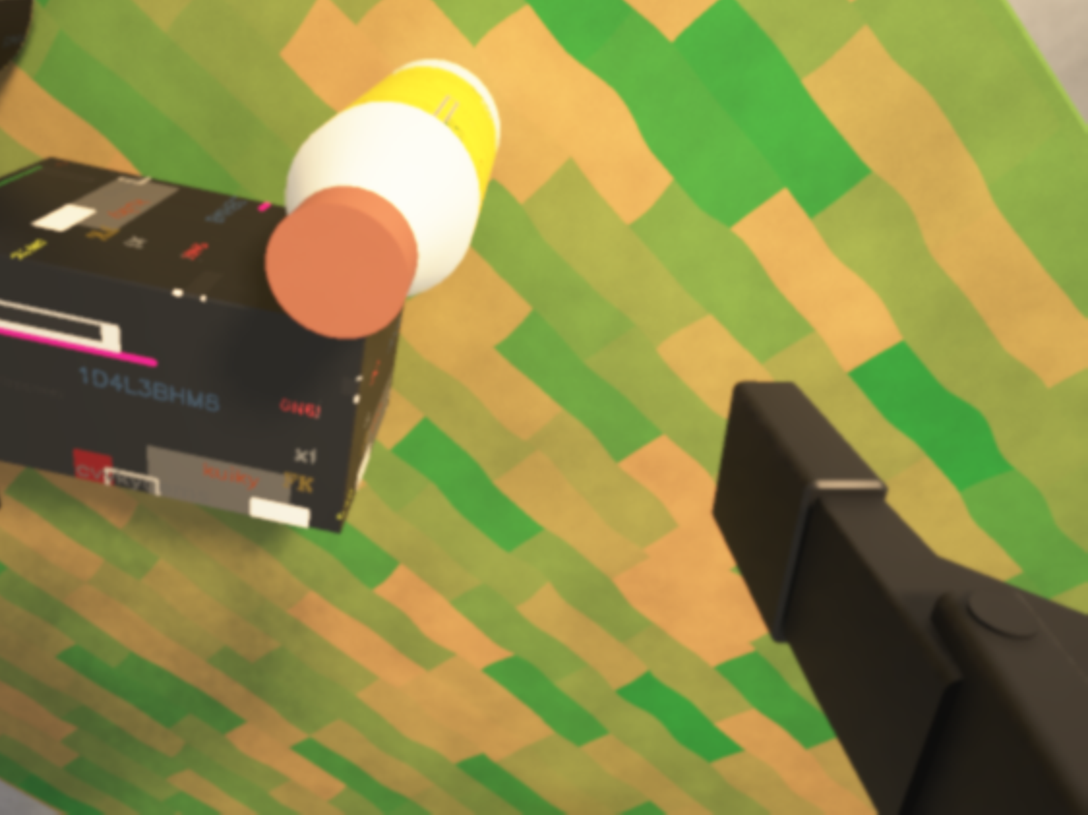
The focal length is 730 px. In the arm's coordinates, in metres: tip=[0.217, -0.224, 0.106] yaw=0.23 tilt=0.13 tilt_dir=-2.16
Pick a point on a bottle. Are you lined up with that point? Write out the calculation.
Bottle: at (384, 200)
Going straight down, the gripper lands at: (435, 244)
Gap right in the picture ≈ -0.009 m
Gap up in the picture ≈ 0.014 m
Picture right, in the arm's axes = (cos(yaw), sin(yaw)) = (cos(0.23), sin(0.23)) = (0.974, 0.228)
Picture up, in the arm's axes = (-sin(yaw), cos(yaw)) = (-0.228, 0.974)
Move = gap right · picture right + gap up · picture up = -0.009 · (0.974, 0.228) + 0.014 · (-0.228, 0.974) = (-0.012, 0.012) m
Target = tip + move = (0.217, -0.224) + (-0.012, 0.012) = (0.205, -0.212) m
Distance to move = √((-0.012)² + 0.012²) = 0.017 m
Lined up (within 0.02 m)? 0.017 < 0.02, so yes
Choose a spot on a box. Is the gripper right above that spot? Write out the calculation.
Box: at (138, 341)
Going straight down, the gripper lands at: (435, 244)
Gap right in the picture ≈ -0.097 m
Gap up in the picture ≈ -0.045 m
Picture right, in the arm's axes = (cos(yaw), sin(yaw)) = (cos(0.23), sin(0.23)) = (0.974, 0.228)
Picture up, in the arm's axes = (-sin(yaw), cos(yaw)) = (-0.228, 0.974)
Move = gap right · picture right + gap up · picture up = -0.097 · (0.974, 0.228) + (-0.045) · (-0.228, 0.974) = (-0.084, -0.066) m
Target = tip + move = (0.217, -0.224) + (-0.084, -0.066) = (0.133, -0.290) m
Distance to move = √((-0.084)² + (-0.066)²) = 0.107 m
Lined up (within 0.02 m)? 0.107 ≥ 0.02, so no
